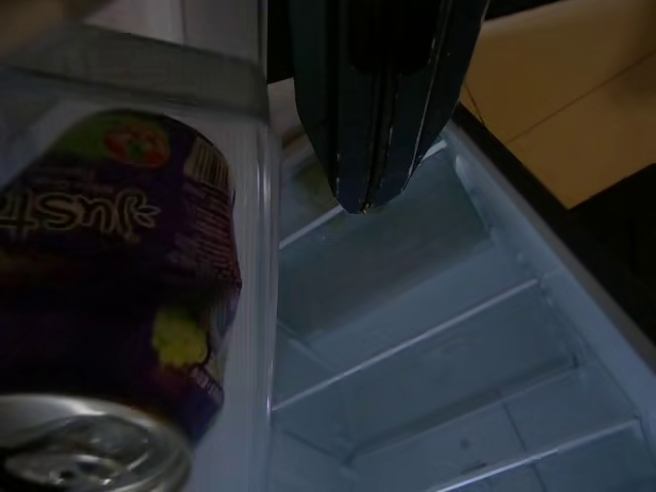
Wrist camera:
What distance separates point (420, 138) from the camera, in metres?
0.082 metres
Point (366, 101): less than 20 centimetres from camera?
yes
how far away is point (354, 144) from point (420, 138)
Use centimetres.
1.3 centimetres
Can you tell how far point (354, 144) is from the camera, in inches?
3.2 inches
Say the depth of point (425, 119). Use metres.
0.077 metres
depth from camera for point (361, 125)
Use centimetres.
7.6 centimetres
